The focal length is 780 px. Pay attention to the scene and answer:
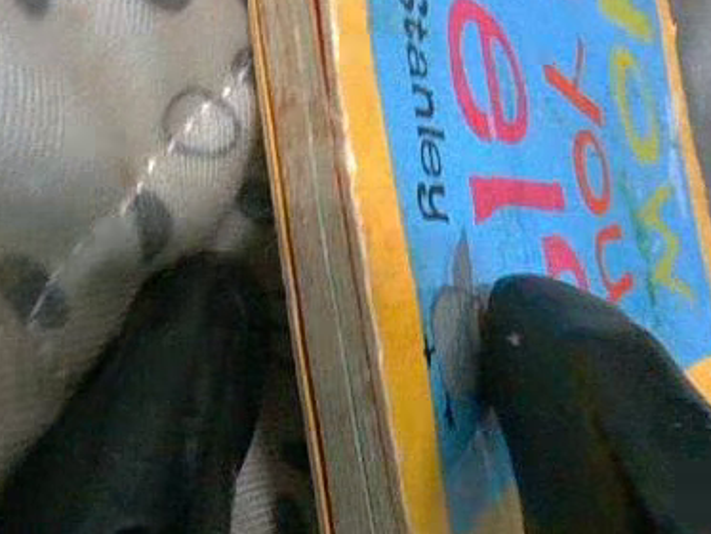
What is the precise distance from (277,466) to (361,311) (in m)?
0.027

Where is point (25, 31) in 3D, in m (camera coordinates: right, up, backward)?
(-0.032, 0.023, -0.073)

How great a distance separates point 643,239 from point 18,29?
139mm

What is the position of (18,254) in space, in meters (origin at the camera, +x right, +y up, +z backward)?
(-0.032, 0.001, -0.072)

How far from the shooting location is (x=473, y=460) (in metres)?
0.093

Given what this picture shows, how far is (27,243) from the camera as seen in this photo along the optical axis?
0.238ft

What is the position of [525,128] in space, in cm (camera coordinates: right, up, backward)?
(2.8, 2.3, -12.9)

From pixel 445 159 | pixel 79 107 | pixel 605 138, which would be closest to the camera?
pixel 79 107

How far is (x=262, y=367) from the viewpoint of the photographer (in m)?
0.088

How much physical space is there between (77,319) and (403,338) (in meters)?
0.035

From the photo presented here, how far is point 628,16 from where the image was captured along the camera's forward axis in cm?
19.2

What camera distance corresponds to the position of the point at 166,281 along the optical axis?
8.3cm

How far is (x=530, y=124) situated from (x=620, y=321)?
0.179ft

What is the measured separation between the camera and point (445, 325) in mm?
94

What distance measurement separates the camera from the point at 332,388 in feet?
0.276

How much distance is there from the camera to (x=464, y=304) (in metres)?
0.099

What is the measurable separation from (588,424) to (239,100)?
0.054 meters

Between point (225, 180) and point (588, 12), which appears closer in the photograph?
point (225, 180)

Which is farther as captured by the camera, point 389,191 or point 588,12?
point 588,12

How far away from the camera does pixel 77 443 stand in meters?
0.068

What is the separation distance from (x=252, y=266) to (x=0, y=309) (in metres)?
0.031

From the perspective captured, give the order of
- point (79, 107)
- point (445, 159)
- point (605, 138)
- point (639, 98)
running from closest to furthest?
point (79, 107), point (445, 159), point (605, 138), point (639, 98)

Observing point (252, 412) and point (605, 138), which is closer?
point (252, 412)
